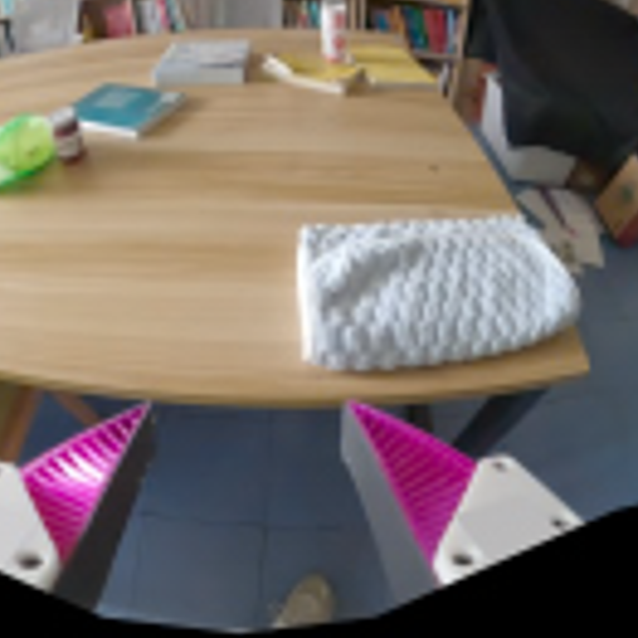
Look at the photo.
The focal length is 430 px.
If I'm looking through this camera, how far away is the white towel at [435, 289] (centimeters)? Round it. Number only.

46

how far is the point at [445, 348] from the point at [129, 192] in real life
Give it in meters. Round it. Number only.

0.50

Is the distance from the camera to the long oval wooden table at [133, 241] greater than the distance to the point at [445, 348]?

Yep

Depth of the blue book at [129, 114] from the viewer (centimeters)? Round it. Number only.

69

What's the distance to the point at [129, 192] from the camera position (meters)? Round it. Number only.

0.58

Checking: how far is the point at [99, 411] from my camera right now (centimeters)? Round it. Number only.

111

